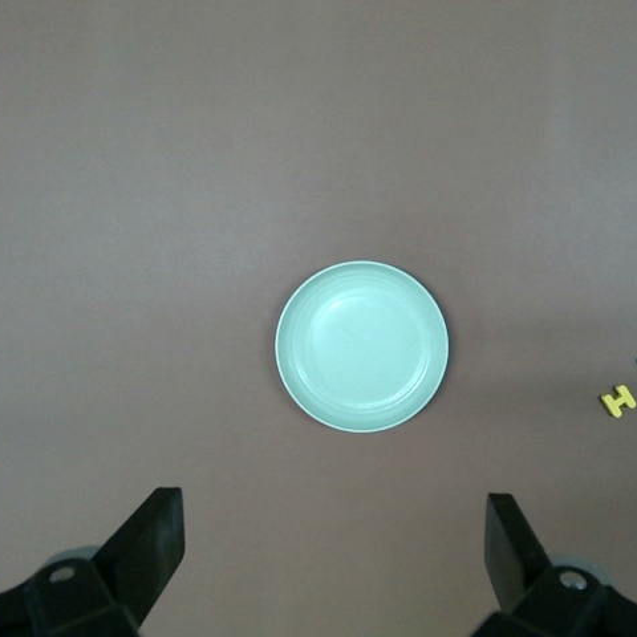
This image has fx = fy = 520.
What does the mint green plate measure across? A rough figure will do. 198mm
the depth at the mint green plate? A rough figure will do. 614mm
